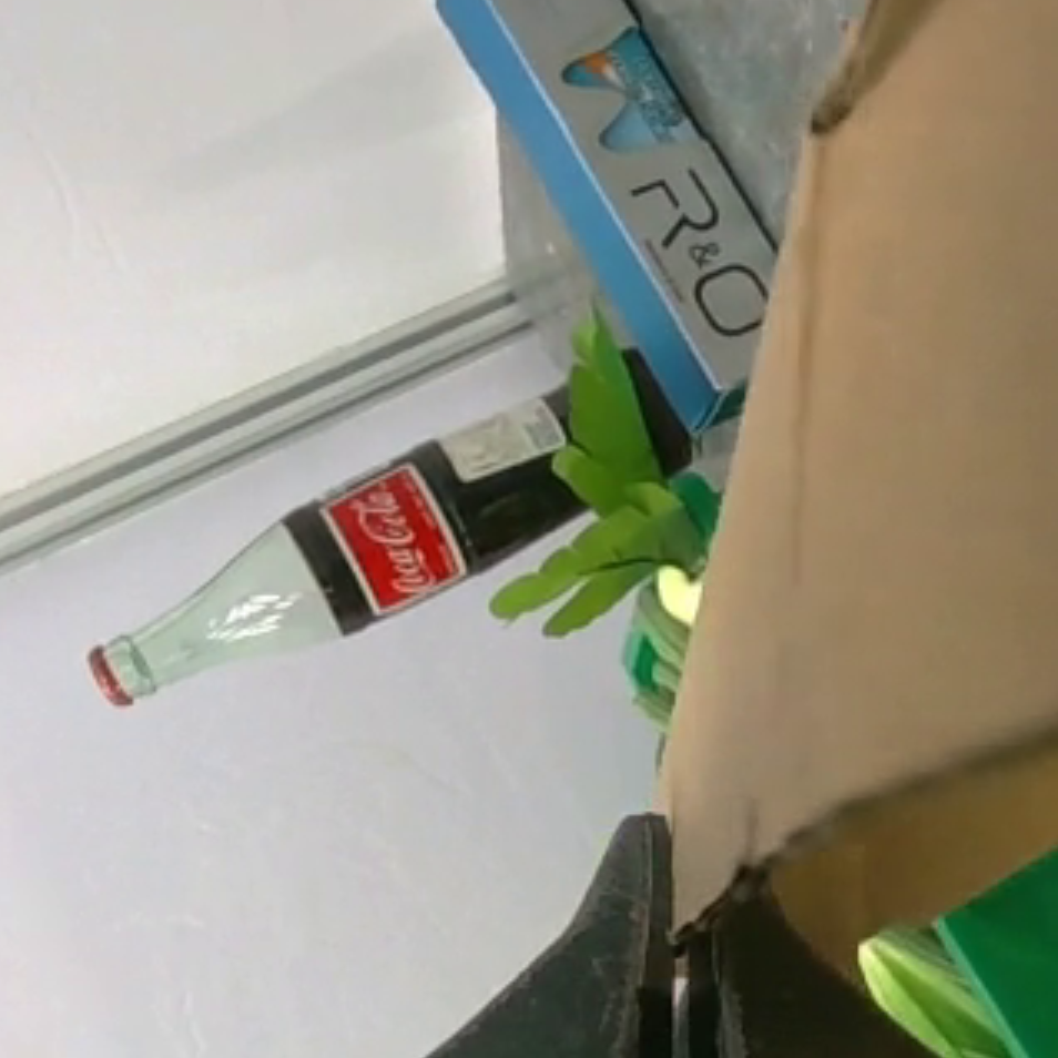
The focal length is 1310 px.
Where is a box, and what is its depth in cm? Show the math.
Location: (673, 241)
Endpoints: (551, 195), (685, 114)
Span in the image = √((685 − 551)² + (195 − 114)²) = 157 px
True span ≈ 5.4 cm
Distance = focal length × true span / span in the image = 1310 × 5.4 / 157 = 45.1 cm
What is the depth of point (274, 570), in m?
0.555
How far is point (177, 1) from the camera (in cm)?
52.9
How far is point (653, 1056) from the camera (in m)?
0.085
